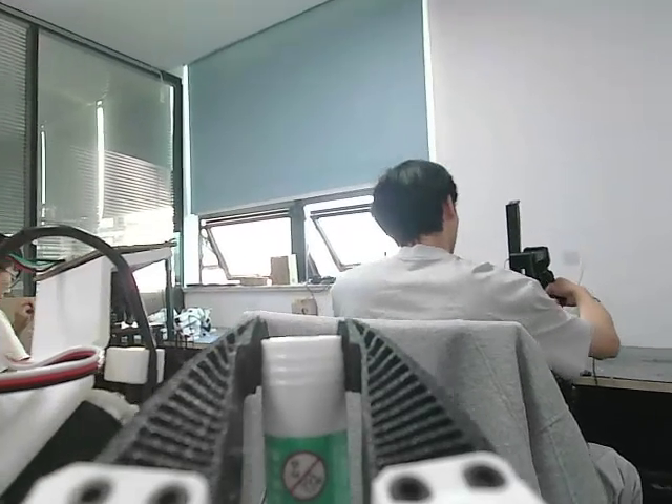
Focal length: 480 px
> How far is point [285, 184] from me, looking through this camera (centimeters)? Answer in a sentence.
Point [285, 184] appears at a camera distance of 249.0 cm.
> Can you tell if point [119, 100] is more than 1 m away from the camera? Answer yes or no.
yes
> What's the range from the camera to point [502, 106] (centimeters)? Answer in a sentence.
Relative to the camera, point [502, 106] sits at a depth of 184.7 cm.
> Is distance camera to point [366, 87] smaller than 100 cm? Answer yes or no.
no
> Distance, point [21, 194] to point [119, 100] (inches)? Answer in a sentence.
In the real scene, point [21, 194] and point [119, 100] are separated by 31.1 in, point to point.
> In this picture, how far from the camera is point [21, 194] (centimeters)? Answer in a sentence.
Along the camera's viewing axis, point [21, 194] is 239.1 cm out.
